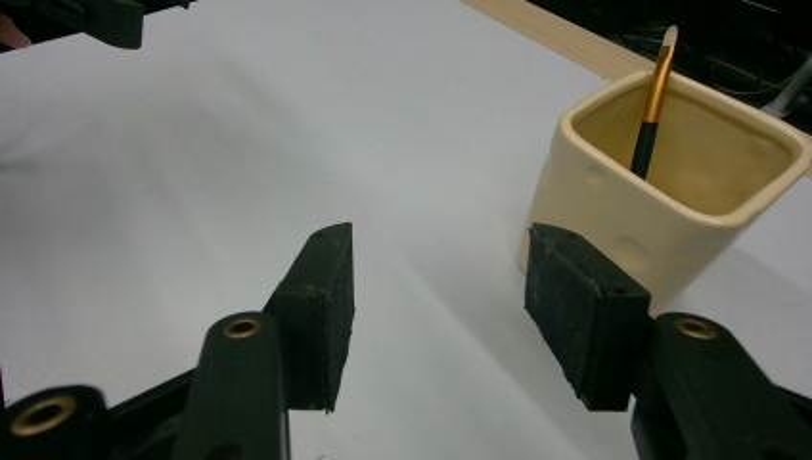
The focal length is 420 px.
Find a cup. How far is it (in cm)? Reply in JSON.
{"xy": [663, 221], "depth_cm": 15.4}
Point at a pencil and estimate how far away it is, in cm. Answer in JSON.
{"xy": [644, 148], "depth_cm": 20.2}
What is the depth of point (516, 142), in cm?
33.9
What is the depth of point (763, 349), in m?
0.23
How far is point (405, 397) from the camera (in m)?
0.22
